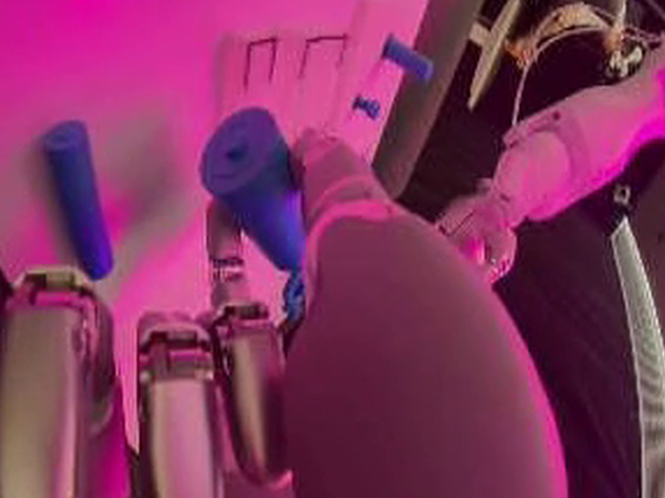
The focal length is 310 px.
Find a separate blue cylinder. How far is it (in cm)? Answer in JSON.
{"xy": [63, 144], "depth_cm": 7.3}
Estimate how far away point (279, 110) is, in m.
0.154
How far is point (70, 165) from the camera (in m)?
0.077
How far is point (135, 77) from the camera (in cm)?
9.5
